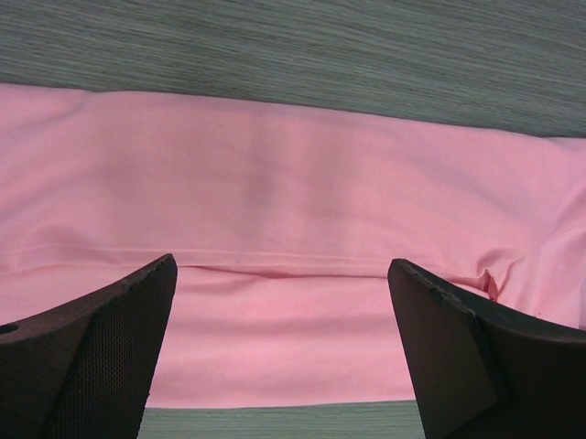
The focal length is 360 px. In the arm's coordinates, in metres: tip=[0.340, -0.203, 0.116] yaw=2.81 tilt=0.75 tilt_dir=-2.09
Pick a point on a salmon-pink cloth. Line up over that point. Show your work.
Salmon-pink cloth: at (284, 208)
Going straight down, the gripper lands at: (261, 228)
Error right in the picture ~ 0.015 m
Error up in the picture ~ 0.014 m
Picture right, in the arm's axes = (cos(yaw), sin(yaw)) = (cos(2.81), sin(2.81)) = (-0.946, 0.326)
Picture up, in the arm's axes = (-sin(yaw), cos(yaw)) = (-0.326, -0.946)
Move = error right * picture right + error up * picture up = 0.015 * (-0.946, 0.326) + 0.014 * (-0.326, -0.946) = (-0.019, -0.008) m
Goal = tip + move = (0.340, -0.203) + (-0.019, -0.008) = (0.321, -0.211) m
Length of the move = sqrt((-0.019)**2 + (-0.008)**2) = 0.021 m
Lined up already (within 0.02 m)? 0.021 >= 0.02, so no
